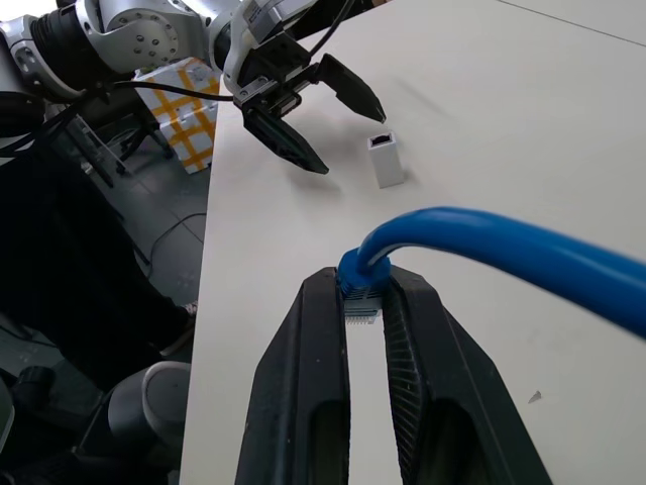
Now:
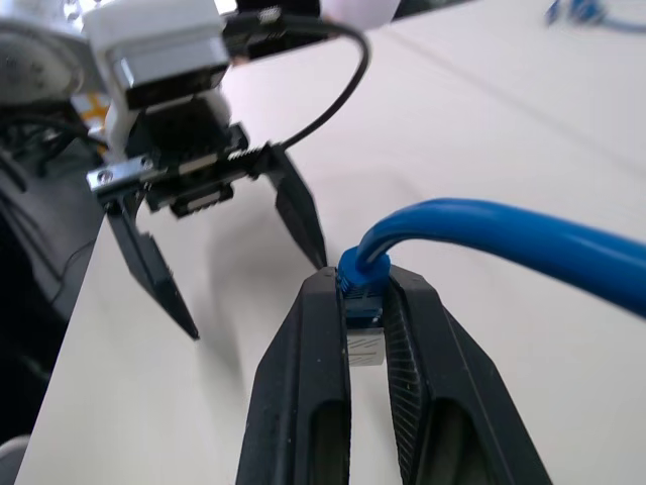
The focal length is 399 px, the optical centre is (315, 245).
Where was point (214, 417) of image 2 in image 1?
hidden
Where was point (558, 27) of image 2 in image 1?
out of view
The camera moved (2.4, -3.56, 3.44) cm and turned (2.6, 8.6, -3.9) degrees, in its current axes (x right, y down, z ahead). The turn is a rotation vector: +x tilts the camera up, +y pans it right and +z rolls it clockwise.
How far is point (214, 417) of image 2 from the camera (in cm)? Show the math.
Match in image 1: hidden, so can't triangulate
Depth ~ 19.2 cm
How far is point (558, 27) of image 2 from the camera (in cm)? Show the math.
Match in image 1: out of view, so can't triangulate
Depth ~ 51.1 cm
